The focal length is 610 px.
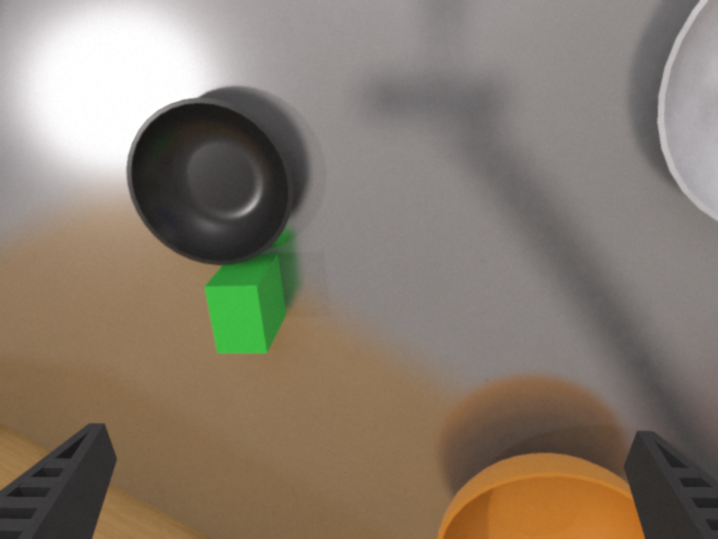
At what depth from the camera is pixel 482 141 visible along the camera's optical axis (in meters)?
0.358

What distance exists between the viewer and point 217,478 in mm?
487

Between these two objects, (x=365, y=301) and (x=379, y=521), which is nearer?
(x=365, y=301)

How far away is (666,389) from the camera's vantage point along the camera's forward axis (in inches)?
16.01

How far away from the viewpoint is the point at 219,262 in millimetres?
383

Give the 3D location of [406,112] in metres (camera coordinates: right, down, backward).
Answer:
(0.028, -0.091, -0.357)

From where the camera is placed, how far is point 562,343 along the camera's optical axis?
40.3 cm

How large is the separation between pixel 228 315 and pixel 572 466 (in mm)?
233

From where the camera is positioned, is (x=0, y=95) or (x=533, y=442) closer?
(x=0, y=95)

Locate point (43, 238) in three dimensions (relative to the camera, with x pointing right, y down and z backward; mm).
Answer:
(-216, -21, -420)

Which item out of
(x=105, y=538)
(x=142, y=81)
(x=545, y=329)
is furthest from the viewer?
(x=105, y=538)

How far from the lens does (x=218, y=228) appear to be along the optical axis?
393 mm

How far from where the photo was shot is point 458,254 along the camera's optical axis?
1.271 ft

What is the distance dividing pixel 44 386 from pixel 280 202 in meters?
0.255

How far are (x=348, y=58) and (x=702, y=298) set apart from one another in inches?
10.22

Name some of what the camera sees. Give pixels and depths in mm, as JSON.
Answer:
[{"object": "bowl", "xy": [209, 181], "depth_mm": 384}, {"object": "block", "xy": [246, 304], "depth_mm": 363}]

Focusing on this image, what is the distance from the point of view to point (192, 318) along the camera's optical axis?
43.1 centimetres

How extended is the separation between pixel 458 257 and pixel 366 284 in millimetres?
63
